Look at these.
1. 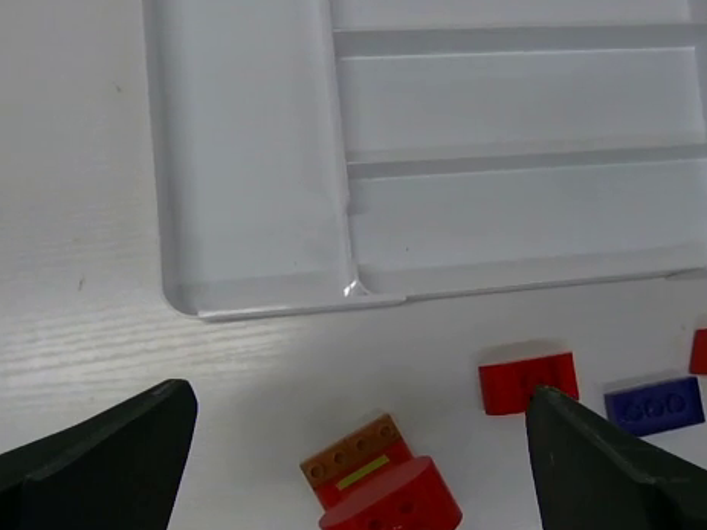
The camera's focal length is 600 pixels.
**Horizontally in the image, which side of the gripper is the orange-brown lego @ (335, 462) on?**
Left

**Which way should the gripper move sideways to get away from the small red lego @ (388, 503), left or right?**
Left

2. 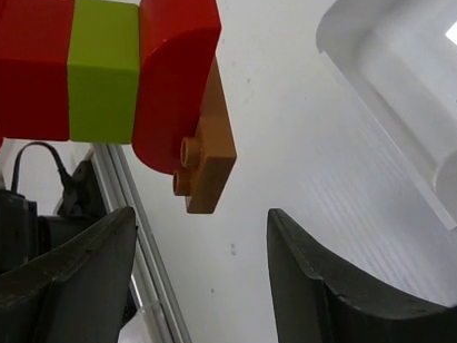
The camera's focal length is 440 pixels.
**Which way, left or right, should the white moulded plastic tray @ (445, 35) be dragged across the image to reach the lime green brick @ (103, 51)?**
Left

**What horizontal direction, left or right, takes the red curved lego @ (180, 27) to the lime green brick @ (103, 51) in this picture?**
Left

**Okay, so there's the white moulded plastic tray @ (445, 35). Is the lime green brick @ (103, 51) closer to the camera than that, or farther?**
Closer

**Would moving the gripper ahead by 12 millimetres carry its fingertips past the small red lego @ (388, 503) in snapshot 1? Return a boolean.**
False

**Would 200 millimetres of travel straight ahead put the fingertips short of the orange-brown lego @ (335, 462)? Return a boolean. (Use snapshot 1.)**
False

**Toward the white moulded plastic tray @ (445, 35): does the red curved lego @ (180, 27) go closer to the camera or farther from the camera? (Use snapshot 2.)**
Farther

